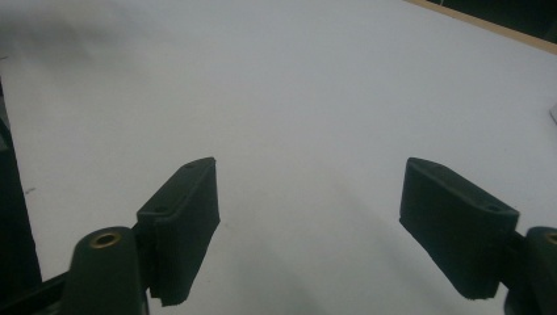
Judge whether the surface at column 143, row 118 lies more than 40 cm away from the camera. (Y/N)
Answer: N.
Judge whether the surface at column 245, row 180 lies more than 30 cm away from the camera. (Y/N)
Answer: N.
Judge whether the surface at column 105, row 204 lies more than 28 cm away from the camera. (Y/N)
Answer: N.
Judge whether the surface at column 68, row 67 lies more than 60 cm away from the camera. (Y/N)
Answer: N.
Judge whether the surface at column 275, row 13 lies more than 20 cm away from the camera. (Y/N)
Answer: Y.
Judge whether the surface at column 339, row 64 lies more than 23 cm away from the camera. (Y/N)
Answer: Y.
The surface at column 176, row 154 is how far from the camera? Answer in cm. Number only.
Answer: 20
Distance between the surface at column 245, row 180 and the surface at column 275, row 13 please
Answer in cm. Number only.
Answer: 30
